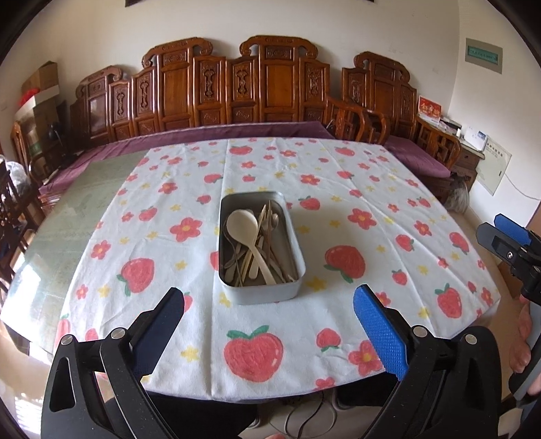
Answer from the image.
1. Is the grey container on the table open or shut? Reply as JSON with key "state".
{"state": "open"}
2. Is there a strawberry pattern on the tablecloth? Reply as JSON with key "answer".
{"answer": "yes"}
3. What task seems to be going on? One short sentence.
Grippers seem to be handling or sorting utensils in a grey container on a table.
4. Can you estimate how far the spot at 242,223 is from the strawberry-print cloth at 355,208?
The straight-line distance between the strawberry-print cloth at 355,208 and the spot at 242,223 is 28cm.
